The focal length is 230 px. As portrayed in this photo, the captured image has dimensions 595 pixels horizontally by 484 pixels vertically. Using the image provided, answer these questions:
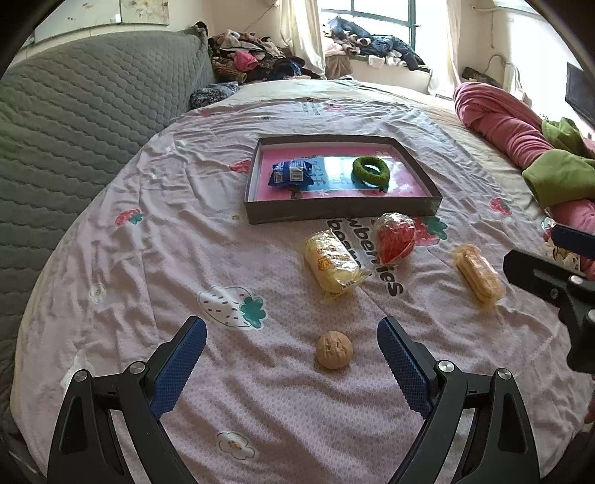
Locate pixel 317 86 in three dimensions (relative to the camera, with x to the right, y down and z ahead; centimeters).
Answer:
(13.4, -95.9, 105.1)

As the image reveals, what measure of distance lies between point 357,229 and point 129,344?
322 millimetres

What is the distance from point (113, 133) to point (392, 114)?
93.3cm

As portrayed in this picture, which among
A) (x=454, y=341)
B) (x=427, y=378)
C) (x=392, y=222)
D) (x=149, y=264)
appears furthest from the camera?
(x=149, y=264)

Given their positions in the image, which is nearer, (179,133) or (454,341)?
(454,341)

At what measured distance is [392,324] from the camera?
10.2 cm

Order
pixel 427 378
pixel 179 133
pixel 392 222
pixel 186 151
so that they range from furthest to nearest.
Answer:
pixel 179 133 → pixel 186 151 → pixel 392 222 → pixel 427 378

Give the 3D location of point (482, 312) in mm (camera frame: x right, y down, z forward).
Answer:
(219, 67, 194)

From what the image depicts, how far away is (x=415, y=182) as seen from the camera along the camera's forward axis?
0.365 metres

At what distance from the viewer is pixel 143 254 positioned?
277mm

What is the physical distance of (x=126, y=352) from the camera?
0.610ft

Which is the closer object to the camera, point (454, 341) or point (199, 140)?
point (454, 341)

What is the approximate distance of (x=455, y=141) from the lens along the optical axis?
1.630ft

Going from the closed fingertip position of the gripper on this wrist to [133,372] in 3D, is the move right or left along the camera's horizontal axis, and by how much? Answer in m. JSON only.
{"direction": "left", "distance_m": 0.060}

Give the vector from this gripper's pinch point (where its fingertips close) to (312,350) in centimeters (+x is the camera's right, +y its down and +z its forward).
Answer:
(1.7, 5.2, 6.7)

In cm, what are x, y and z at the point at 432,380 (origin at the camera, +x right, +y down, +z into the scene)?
(4.9, 4.4, 6.1)

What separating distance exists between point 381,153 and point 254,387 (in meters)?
0.482

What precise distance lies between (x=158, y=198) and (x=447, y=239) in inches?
19.56

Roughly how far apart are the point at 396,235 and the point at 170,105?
3.605ft

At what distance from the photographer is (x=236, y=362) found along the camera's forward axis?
0.626ft

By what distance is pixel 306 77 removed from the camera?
59.11 inches

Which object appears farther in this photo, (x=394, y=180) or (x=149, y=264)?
(x=394, y=180)

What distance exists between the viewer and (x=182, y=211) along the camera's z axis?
0.342 metres

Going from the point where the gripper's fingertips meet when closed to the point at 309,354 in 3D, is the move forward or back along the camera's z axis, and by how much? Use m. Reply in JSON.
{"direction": "forward", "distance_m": 0.064}

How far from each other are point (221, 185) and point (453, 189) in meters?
0.444

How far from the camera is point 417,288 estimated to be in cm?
23.1

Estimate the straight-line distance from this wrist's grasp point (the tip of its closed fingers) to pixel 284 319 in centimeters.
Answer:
9.8
